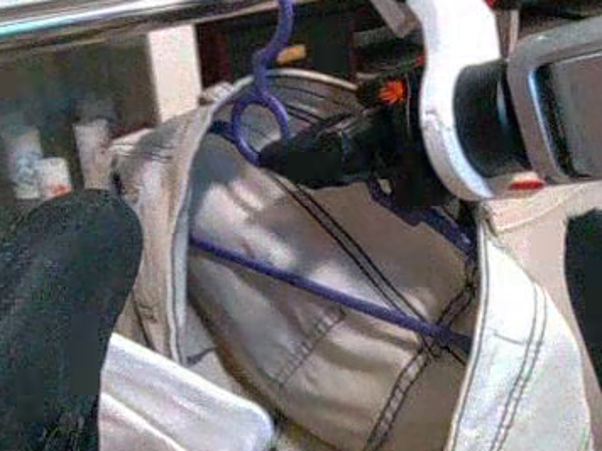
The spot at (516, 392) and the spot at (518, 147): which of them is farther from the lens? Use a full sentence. Seen from the camera, of the spot at (516, 392) and the spot at (518, 147) the further one is the spot at (516, 392).
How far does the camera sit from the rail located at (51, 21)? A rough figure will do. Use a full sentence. From the look of it, the rail located at (51, 21) is 26 centimeters from the camera.
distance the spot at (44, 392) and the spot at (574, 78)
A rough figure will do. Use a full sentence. Between the spot at (44, 392) and the spot at (574, 78), the distance is 21 centimeters.
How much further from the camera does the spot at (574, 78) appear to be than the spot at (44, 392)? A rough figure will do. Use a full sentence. The spot at (574, 78) sits deeper in the scene than the spot at (44, 392), by 16 centimeters.
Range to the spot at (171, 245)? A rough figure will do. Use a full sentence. The camera sees the spot at (171, 245) at a depth of 37 centimeters.
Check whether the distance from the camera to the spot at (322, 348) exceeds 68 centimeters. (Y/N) N
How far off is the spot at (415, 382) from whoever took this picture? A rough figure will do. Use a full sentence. The estimated depth of the spot at (415, 382) from the camera is 39 centimeters.
